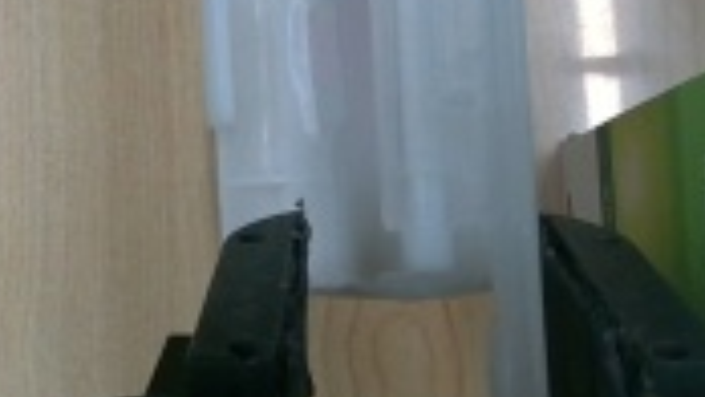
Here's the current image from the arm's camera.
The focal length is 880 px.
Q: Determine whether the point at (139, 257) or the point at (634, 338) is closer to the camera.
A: The point at (634, 338) is nearer.
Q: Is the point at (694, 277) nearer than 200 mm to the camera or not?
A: Yes
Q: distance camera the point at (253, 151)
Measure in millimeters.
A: Approximately 171 mm.
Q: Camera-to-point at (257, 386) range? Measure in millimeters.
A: Around 74 mm.
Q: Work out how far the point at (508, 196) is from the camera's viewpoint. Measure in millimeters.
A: 74 mm or so.
